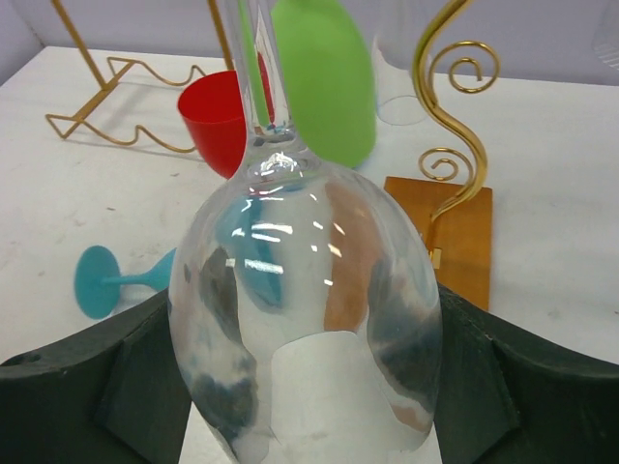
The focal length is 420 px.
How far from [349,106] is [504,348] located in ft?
0.65

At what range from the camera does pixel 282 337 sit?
0.08m

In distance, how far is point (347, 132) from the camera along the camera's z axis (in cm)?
26.5

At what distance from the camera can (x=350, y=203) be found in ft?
0.27

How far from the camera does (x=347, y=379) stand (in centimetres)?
8.1

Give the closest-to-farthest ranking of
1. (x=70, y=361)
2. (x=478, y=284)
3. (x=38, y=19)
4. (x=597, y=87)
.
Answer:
(x=70, y=361), (x=478, y=284), (x=597, y=87), (x=38, y=19)

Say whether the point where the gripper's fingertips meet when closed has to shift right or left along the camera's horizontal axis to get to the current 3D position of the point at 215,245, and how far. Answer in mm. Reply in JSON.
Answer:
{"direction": "left", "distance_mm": 19}

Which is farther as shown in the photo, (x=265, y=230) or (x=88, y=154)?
(x=88, y=154)

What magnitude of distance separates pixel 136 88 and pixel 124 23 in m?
0.15

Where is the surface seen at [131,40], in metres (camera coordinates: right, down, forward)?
(-0.333, -0.359, 0.786)

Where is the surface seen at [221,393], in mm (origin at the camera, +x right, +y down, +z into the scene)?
(-17, 32, 83)

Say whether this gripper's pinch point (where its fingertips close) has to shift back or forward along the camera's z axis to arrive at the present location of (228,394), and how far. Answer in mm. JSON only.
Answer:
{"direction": "back", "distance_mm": 67}

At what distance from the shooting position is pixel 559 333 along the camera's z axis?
0.38 meters

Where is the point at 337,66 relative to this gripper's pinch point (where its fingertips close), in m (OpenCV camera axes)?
(0.015, -0.111, 0.086)

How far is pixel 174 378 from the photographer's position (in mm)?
111

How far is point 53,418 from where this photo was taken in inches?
2.41

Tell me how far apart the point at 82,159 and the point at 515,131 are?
0.61 metres

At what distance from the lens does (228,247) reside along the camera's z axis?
80mm

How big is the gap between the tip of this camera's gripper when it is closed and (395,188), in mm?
356

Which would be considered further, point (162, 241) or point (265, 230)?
point (162, 241)

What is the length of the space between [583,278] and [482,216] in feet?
0.38

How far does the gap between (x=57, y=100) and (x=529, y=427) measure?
0.85m

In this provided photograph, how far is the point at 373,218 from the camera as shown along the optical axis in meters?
0.08

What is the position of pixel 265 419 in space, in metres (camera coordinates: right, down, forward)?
(-0.009, 0.037, 0.082)

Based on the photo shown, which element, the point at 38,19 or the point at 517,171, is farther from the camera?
the point at 38,19

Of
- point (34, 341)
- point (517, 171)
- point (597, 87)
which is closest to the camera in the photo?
point (34, 341)

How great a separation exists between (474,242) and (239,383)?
0.39 meters
